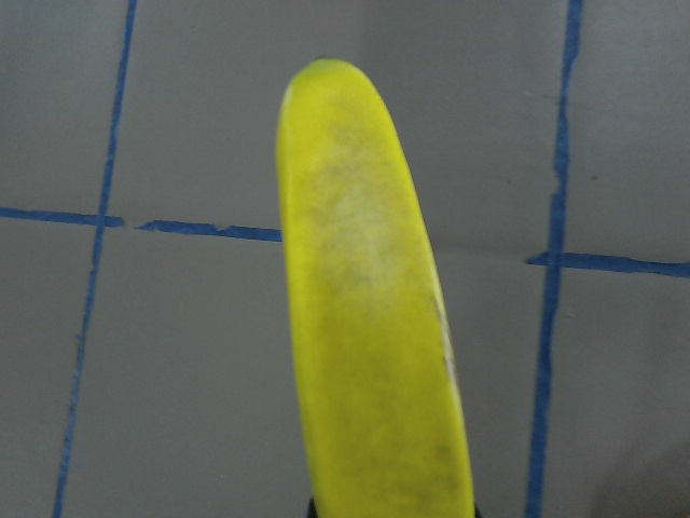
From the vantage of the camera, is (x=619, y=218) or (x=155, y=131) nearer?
(x=619, y=218)

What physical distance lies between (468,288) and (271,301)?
6.19 inches

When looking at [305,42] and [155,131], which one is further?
[155,131]

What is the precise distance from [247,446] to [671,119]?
387 millimetres

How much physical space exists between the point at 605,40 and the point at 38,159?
522 mm

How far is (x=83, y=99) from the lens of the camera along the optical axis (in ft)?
1.62

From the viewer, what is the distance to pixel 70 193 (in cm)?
48.7

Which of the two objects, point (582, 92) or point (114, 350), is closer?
point (582, 92)

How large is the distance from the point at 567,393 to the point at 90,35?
541mm

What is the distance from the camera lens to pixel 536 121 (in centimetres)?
35.4

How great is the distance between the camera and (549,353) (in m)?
0.34

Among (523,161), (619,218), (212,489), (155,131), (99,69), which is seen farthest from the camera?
(99,69)

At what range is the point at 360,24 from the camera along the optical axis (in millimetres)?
406

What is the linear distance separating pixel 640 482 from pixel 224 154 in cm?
39.1

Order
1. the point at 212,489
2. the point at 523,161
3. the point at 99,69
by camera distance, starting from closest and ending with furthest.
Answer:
the point at 523,161 → the point at 212,489 → the point at 99,69

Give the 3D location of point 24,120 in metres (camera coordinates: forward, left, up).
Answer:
(0.519, 0.336, 0.143)

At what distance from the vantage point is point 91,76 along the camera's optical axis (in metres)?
0.49

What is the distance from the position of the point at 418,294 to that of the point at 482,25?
1.046 ft

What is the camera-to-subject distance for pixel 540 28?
1.181 feet

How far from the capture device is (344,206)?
0.13 m

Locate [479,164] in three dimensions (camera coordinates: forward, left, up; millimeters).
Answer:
(364, -97, 68)

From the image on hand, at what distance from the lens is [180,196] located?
1.461 ft

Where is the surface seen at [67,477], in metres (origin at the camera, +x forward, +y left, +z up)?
(0.453, 0.255, -0.201)
